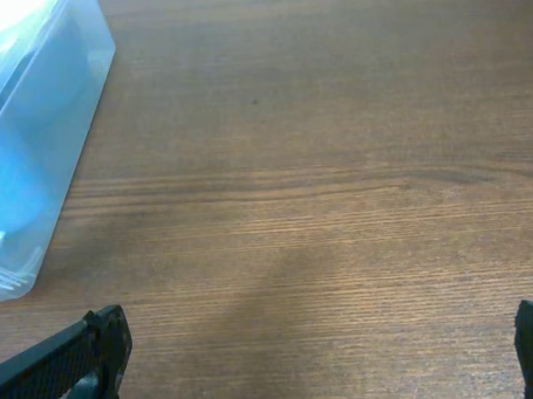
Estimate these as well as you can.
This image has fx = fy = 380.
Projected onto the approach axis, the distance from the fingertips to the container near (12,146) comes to 14.1 centimetres.
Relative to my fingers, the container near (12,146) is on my left.
